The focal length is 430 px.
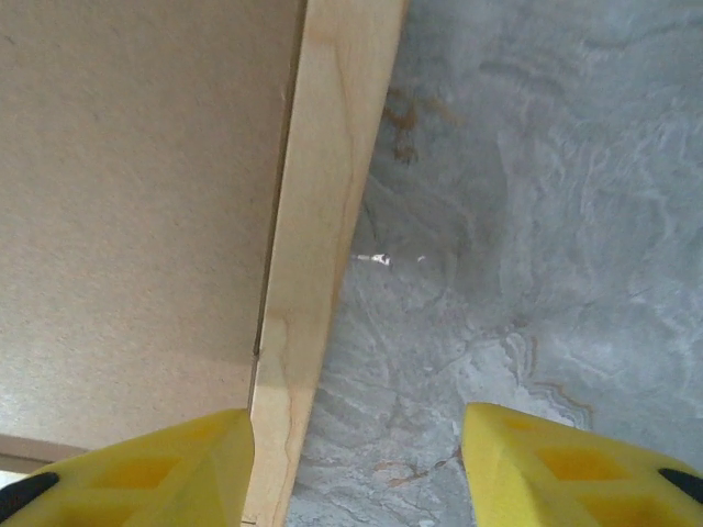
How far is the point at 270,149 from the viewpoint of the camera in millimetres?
84

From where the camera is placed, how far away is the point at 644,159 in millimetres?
89

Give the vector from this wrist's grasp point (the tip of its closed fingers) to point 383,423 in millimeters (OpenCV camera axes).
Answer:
(8, 13, 38)

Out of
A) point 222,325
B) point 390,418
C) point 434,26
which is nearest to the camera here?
point 434,26

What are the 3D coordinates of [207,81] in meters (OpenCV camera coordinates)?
(-0.027, -0.034, 0.079)

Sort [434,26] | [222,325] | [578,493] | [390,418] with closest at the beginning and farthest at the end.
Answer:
[578,493] < [434,26] < [222,325] < [390,418]

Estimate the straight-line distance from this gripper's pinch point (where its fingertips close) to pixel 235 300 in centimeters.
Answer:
4.0

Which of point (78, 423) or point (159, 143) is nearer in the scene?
point (159, 143)

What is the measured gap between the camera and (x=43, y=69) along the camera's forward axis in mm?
78

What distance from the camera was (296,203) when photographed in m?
0.080

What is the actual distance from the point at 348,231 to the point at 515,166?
0.039 meters

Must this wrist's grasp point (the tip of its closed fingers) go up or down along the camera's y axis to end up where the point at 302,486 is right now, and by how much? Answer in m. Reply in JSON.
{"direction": "down", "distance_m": 0.042}

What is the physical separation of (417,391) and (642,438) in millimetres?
71

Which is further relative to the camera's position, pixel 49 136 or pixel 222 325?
pixel 222 325

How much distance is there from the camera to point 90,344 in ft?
0.360

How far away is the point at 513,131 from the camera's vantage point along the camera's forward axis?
8.7 centimetres

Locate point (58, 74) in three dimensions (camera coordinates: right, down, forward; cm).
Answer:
(-5.5, -3.5, 7.9)

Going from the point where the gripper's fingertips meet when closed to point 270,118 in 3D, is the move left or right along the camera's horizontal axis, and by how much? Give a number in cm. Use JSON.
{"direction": "left", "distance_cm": 1.7}

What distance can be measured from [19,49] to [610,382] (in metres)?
0.156

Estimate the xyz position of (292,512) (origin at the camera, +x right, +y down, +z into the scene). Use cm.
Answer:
(-2.2, 9.1, 15.6)

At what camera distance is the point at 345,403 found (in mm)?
128

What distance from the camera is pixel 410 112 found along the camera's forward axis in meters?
0.087

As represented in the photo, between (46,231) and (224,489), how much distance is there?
0.068m

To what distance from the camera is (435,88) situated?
8.4cm

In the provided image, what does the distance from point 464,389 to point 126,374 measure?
0.305ft

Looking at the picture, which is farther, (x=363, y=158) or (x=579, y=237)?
(x=579, y=237)
